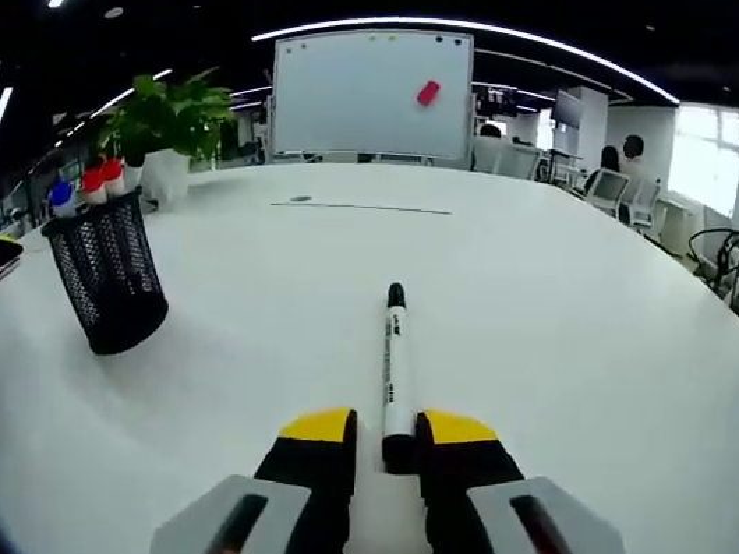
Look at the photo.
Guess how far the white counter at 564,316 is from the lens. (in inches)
7.8
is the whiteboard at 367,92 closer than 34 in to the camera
No.
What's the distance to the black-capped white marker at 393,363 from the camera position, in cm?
14.6
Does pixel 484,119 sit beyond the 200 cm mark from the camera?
Yes.
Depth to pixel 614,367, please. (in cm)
14.1
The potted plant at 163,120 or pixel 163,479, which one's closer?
pixel 163,479
